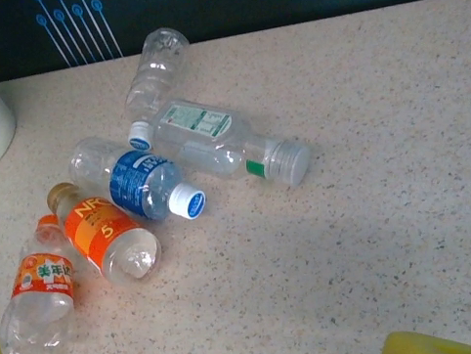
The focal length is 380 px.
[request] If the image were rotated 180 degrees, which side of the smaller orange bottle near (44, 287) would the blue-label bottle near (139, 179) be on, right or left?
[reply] Left
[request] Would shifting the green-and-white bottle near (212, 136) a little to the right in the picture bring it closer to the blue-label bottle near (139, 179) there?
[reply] No
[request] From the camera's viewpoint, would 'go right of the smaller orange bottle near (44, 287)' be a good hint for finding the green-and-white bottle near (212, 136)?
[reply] Yes
